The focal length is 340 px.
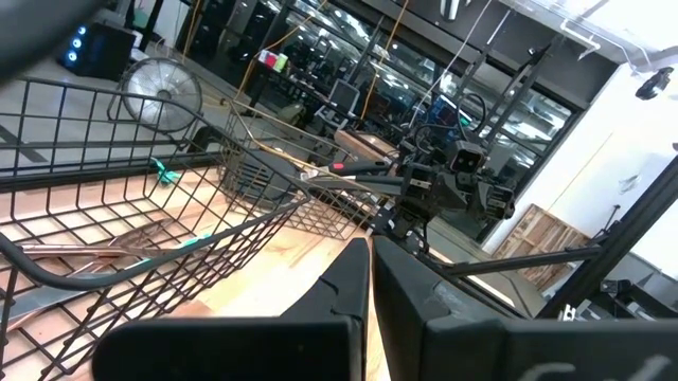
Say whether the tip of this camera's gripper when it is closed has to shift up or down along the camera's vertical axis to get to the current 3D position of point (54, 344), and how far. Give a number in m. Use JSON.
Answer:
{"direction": "down", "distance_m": 0.084}

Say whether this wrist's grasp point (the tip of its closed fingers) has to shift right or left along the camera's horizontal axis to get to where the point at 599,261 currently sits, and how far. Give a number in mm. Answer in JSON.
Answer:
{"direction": "right", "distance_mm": 498}

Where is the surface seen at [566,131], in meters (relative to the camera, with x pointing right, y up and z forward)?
(2.909, 0.802, 4.391)

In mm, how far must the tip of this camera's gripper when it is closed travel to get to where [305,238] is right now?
484

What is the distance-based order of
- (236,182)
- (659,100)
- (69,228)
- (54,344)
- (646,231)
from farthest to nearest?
1. (659,100)
2. (646,231)
3. (236,182)
4. (69,228)
5. (54,344)

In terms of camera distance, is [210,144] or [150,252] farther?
[210,144]

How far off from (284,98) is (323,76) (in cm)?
63.1

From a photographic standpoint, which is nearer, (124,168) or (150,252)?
(150,252)

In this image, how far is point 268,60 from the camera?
4.409 metres

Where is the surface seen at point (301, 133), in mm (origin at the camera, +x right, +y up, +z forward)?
(-563, 849, 4863)

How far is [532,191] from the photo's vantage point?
460.5 cm

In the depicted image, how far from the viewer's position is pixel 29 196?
0.333 metres

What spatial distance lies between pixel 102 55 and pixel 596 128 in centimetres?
544.1

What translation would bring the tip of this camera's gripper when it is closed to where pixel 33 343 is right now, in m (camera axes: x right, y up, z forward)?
(-0.215, -0.081, 0.117)

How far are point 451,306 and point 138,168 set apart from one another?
0.502 metres

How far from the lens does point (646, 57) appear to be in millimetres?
3785

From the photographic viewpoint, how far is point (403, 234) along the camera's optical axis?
76.0cm

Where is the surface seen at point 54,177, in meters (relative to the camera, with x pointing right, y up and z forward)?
(-0.305, 0.018, 0.361)

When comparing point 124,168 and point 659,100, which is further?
point 659,100

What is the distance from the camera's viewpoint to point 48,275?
13.4cm

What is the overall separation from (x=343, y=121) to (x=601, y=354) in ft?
15.492

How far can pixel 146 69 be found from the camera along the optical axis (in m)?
2.492

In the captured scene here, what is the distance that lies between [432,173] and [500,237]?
478.0 centimetres

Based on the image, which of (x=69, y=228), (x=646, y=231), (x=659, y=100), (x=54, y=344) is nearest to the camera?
(x=54, y=344)

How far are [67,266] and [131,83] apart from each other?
264.9cm

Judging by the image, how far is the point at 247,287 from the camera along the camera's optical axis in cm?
39.3

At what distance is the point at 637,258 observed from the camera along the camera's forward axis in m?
2.509
